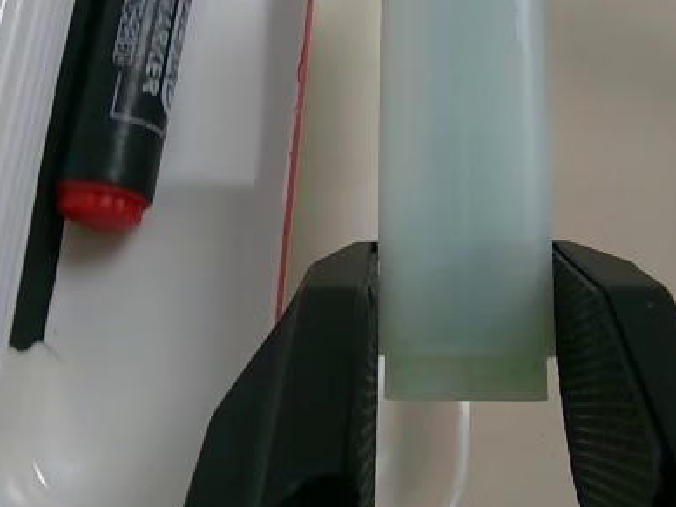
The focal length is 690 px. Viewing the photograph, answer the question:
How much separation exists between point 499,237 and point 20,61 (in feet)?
0.320

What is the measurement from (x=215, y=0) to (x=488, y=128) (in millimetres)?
78

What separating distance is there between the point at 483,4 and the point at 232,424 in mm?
66

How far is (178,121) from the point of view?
142 mm

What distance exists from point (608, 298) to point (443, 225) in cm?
2.8

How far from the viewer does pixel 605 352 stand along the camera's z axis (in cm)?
7.1

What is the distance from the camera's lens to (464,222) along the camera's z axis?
0.307ft

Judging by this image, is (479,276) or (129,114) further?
(129,114)

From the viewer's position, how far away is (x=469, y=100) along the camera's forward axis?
0.095 meters

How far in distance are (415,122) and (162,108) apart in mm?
61

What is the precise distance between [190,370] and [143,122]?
48 millimetres

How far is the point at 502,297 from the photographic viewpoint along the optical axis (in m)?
0.093

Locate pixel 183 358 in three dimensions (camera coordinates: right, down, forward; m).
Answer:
(-0.029, 0.019, 0.135)

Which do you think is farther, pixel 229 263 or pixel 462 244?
pixel 229 263

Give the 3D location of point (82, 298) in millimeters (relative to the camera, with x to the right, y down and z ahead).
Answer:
(-48, 8, 137)

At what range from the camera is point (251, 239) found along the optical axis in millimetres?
136

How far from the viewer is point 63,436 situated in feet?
0.424

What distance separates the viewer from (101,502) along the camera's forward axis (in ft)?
0.417

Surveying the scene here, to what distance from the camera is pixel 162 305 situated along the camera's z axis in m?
0.137

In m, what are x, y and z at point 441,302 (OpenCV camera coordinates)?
(0.014, 0.007, 0.094)

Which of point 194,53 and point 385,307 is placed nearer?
point 385,307
